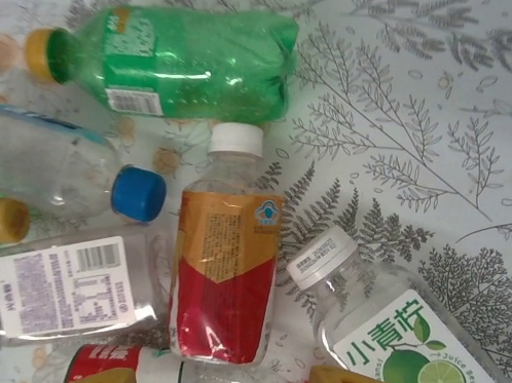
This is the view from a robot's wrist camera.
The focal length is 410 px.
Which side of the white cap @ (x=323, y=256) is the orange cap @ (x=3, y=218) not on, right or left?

right

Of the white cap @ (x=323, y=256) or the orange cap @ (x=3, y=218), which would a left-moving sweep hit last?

the orange cap

